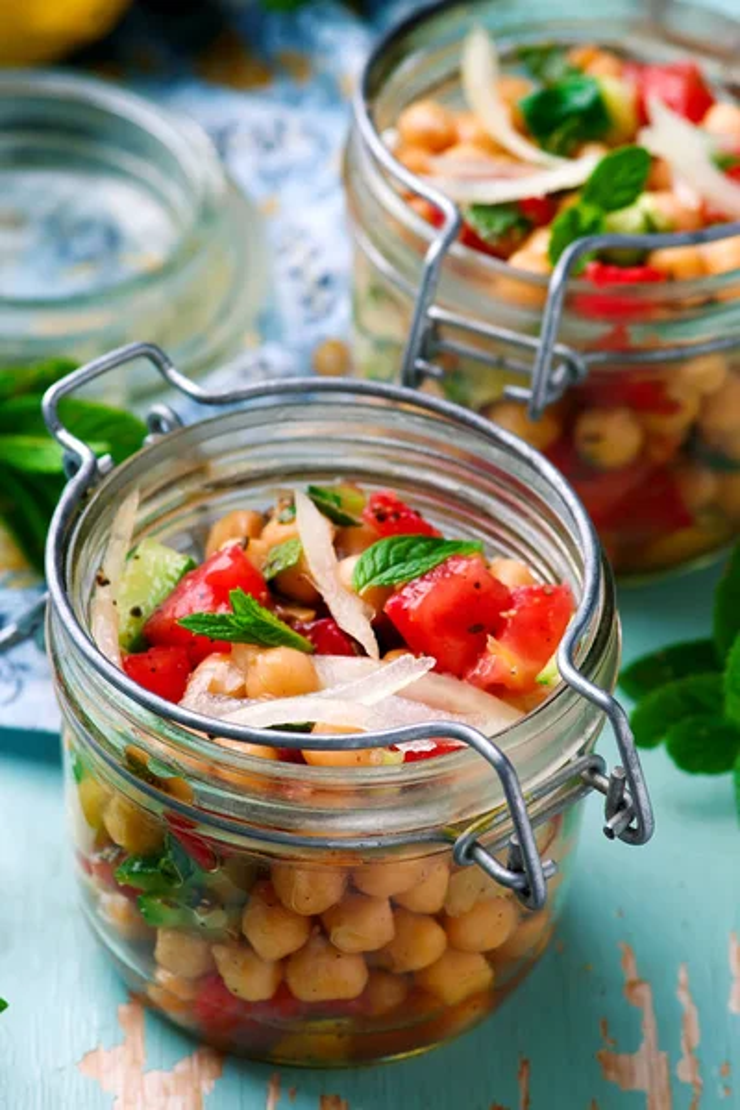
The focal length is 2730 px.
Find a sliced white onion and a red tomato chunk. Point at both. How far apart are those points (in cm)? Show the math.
Sliced white onion: pixel (428, 692), depth ~ 45.9 cm
Red tomato chunk: pixel (450, 613), depth ~ 46.8 cm
Difference in the image plane ~ 1.4 cm
Depth difference = 46.8 - 45.9 = 0.9 cm
Total distance = sqrt(difference in the image plane**2 + depth difference**2) = sqrt(1.4**2 + 0.9**2) = 1.7 cm
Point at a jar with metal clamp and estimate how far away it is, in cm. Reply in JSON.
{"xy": [300, 833], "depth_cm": 44.5}
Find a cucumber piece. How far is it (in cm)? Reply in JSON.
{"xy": [147, 585], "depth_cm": 49.1}
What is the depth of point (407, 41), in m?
0.605
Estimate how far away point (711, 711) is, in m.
0.539
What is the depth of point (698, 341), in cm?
55.5
